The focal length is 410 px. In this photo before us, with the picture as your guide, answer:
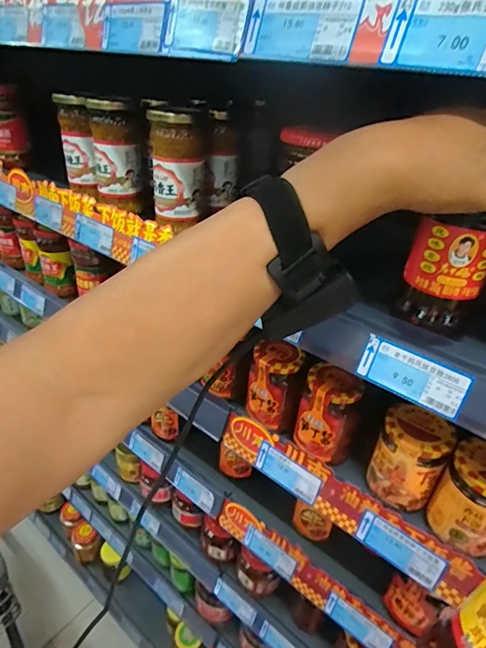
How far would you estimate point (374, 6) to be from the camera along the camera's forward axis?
0.245 m

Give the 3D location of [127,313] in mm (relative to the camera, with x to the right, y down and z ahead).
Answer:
(-65, -6, 233)

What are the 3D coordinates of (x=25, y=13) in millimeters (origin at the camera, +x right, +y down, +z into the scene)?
(-239, -341, 455)

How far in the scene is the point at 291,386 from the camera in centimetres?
46.8

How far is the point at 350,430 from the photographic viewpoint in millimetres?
445

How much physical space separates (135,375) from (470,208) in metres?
0.219

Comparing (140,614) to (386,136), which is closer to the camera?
(386,136)

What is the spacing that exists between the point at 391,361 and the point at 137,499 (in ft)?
2.362

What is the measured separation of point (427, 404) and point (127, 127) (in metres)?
0.442

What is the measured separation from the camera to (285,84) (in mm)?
654

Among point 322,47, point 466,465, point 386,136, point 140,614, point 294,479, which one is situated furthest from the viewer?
point 140,614

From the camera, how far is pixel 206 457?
0.654 metres

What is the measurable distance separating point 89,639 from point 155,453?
3.093 ft

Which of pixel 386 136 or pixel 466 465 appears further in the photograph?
pixel 466 465

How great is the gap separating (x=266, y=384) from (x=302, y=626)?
0.459m

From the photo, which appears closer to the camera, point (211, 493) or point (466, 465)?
point (466, 465)

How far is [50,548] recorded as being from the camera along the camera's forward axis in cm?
133.9

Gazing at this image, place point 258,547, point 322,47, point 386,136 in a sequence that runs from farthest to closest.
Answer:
point 258,547 → point 322,47 → point 386,136

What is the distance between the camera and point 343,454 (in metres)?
0.465

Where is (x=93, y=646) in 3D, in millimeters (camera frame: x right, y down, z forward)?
(-444, 956, 1226)

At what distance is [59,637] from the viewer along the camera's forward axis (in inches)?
50.01

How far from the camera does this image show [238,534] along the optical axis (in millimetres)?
617

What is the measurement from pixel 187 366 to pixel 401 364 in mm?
185
